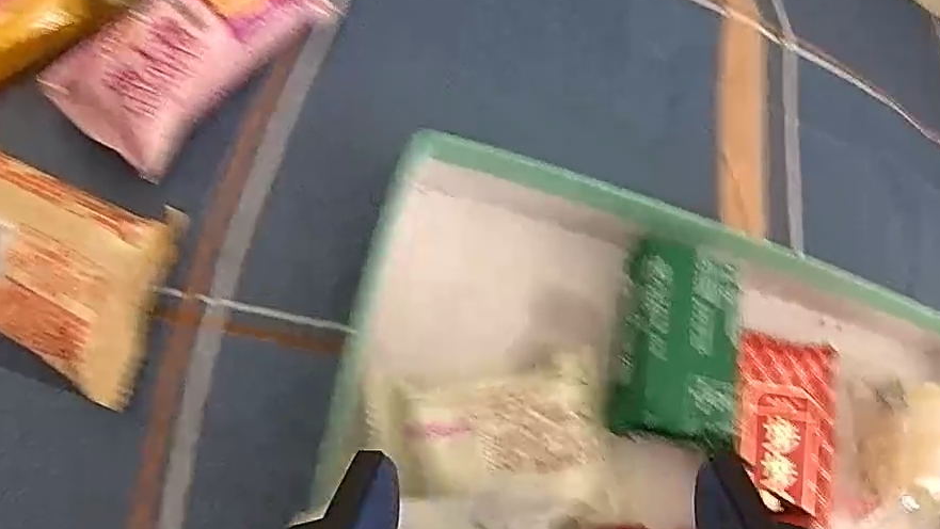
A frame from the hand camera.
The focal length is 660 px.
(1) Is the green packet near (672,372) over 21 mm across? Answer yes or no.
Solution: Yes.
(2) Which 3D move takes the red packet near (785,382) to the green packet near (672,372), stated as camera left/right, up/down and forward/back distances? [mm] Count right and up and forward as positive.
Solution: -53, +8, -29
